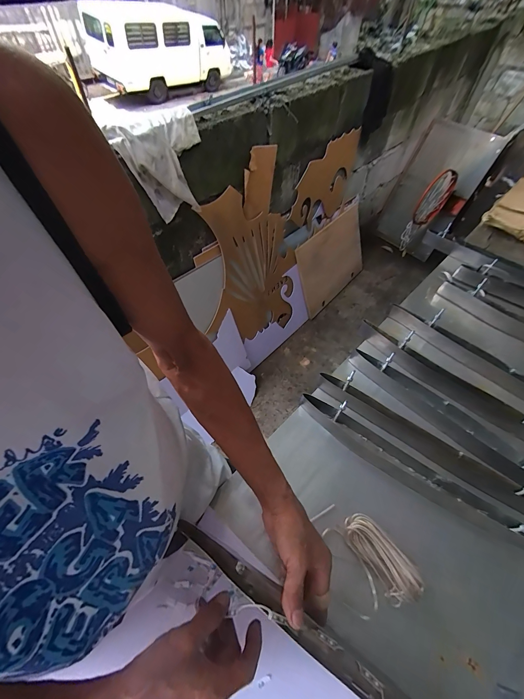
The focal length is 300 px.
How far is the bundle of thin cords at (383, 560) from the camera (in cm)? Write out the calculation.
Edge pixels: (358, 513), (405, 602)
Actual span ≈ 14.2 cm
Apparent span = √((405 - 358)² + (602 - 513)²) = 101 px
Distance from the camera = focal length · actual span / apparent span = 300 · 14.2 / 101 = 42.2 cm
